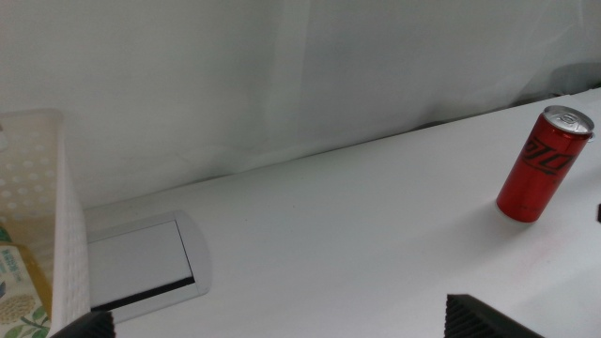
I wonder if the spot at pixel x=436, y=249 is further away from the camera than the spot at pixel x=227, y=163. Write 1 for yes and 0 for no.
0
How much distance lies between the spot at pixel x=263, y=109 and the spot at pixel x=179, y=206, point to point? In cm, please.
15.4 centimetres
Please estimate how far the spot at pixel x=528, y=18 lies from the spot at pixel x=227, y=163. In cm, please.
49.6 centimetres
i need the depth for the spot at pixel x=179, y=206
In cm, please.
51.2 centimetres
